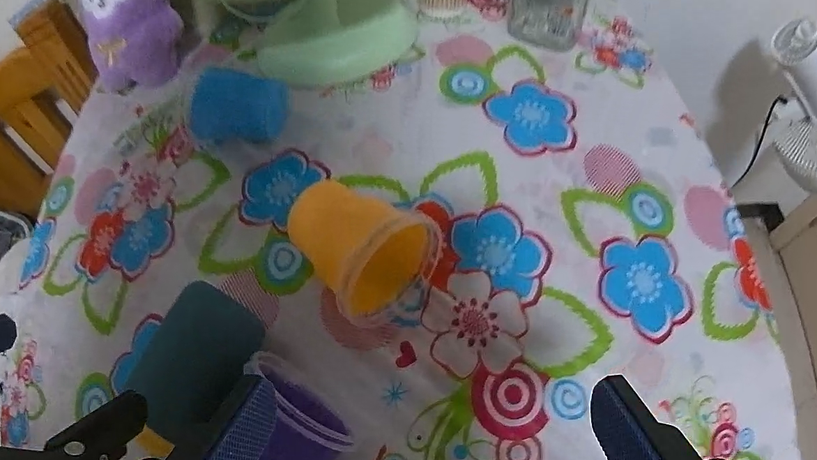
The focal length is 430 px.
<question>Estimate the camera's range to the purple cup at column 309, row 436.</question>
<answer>19.6 cm</answer>
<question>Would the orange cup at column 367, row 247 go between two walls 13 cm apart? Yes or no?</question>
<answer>Yes</answer>
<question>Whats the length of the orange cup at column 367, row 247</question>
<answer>9.5 cm</answer>
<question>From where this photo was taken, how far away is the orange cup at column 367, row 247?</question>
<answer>22.5 cm</answer>
